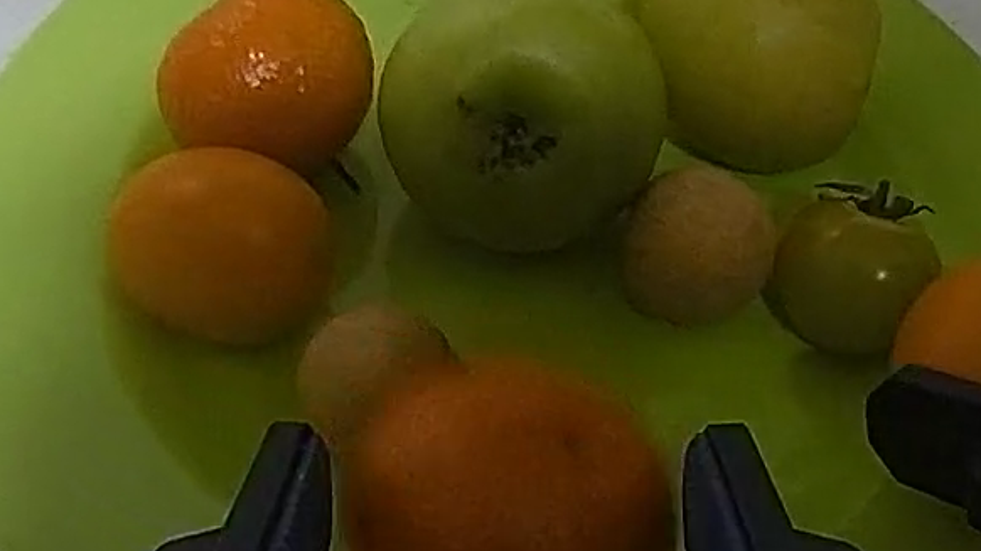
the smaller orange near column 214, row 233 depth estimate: 15.9 centimetres
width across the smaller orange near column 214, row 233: 3.7 centimetres
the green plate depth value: 15.0 centimetres
